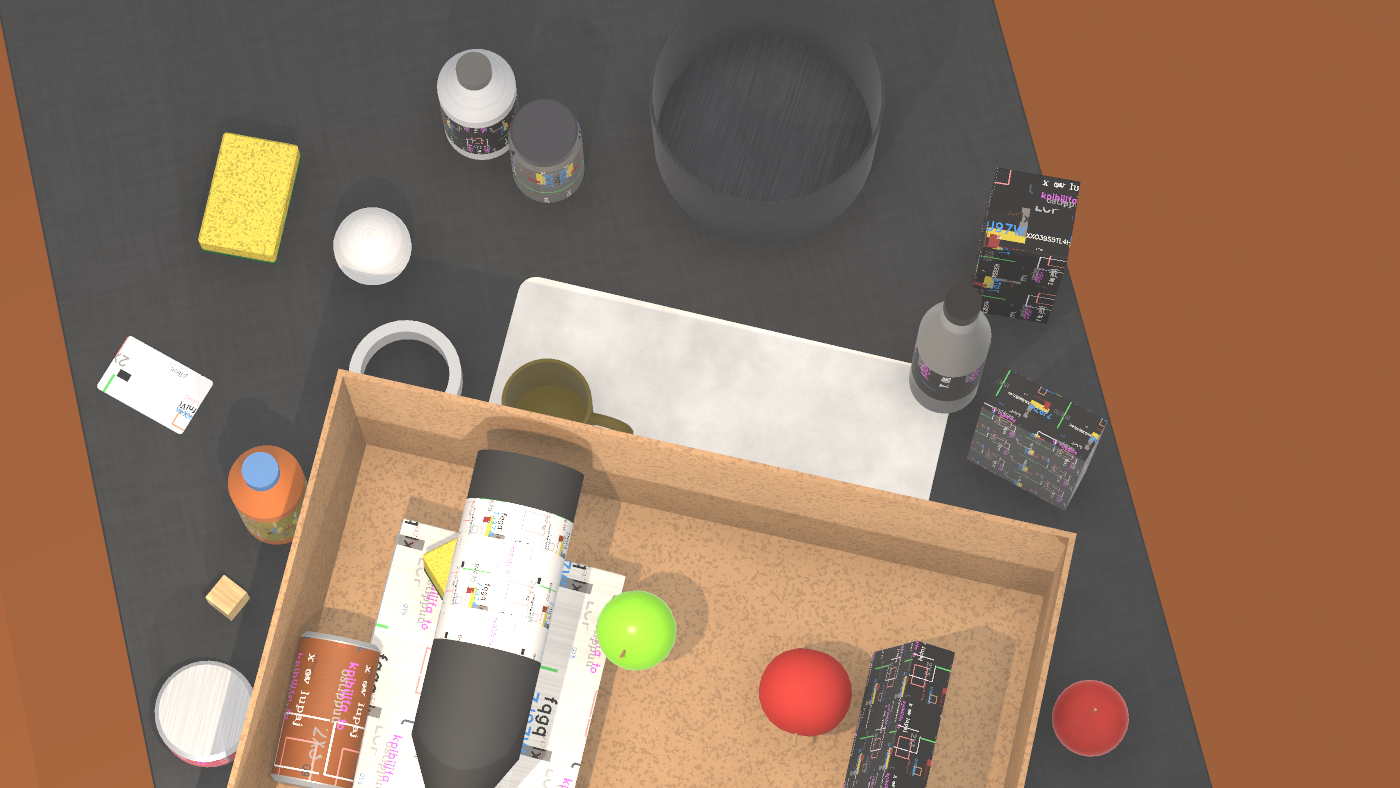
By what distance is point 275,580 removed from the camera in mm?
3089

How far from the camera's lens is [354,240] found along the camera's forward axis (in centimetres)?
310.2

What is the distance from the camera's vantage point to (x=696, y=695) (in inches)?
120.51

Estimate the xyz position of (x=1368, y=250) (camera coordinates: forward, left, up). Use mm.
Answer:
(4025, -737, 158)

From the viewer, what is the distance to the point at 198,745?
9.896ft

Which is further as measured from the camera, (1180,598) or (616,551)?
(1180,598)

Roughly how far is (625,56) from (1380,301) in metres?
1.153

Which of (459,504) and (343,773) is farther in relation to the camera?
(459,504)

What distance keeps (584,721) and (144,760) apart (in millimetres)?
1005

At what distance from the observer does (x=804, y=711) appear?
2.987 metres

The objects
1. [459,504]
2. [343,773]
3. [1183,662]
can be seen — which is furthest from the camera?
[1183,662]

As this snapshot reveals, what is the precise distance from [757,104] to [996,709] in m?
0.572

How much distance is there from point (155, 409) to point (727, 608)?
52.0 centimetres

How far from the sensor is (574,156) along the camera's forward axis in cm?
309.8

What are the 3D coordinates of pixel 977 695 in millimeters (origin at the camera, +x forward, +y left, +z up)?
(3061, -233, -253)

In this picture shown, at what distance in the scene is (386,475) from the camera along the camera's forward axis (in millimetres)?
3111

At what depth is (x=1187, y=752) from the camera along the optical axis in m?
3.052

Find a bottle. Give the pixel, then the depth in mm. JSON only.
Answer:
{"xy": [477, 103], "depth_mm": 3085}
